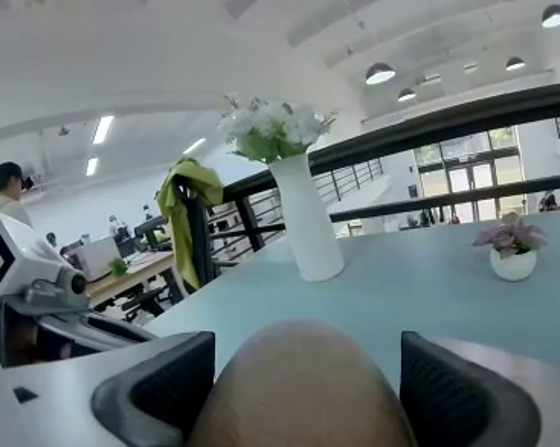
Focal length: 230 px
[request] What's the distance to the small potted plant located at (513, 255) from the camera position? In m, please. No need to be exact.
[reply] 0.2 m, roughly.
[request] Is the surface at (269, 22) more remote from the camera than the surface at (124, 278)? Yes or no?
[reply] Yes
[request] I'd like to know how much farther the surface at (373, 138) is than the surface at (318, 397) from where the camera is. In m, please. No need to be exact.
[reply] Estimated 0.5 m.
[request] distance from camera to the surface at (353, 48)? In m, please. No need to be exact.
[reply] It's roughly 3.7 m from the lens.
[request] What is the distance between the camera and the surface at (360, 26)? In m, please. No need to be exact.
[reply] The camera is 3.1 m from the surface at (360, 26).
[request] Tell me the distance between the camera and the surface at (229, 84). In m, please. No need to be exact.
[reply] 3.0 m or so.
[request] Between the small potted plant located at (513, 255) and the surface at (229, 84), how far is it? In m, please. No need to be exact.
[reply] I'd say 3.6 m.
